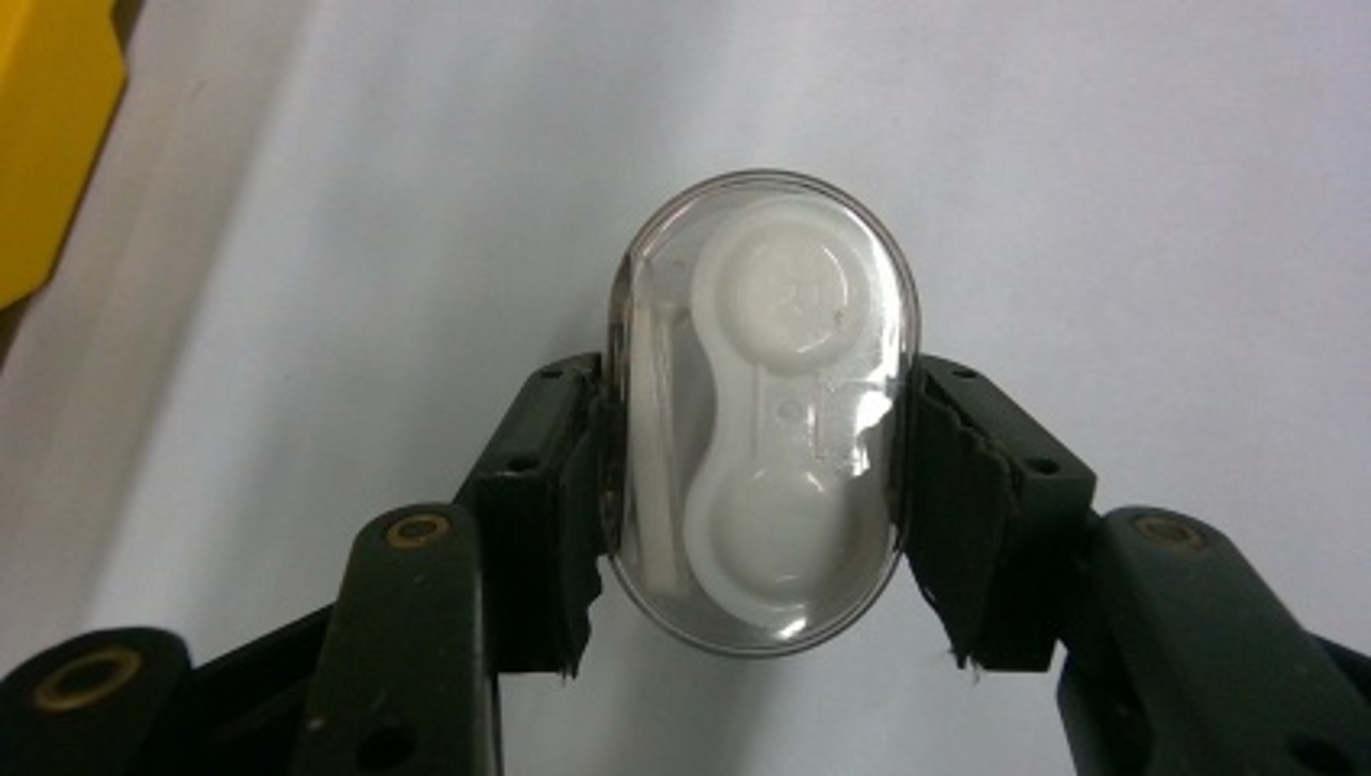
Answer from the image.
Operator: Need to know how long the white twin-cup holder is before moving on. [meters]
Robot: 0.058 m
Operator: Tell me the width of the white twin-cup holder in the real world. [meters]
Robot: 0.034 m
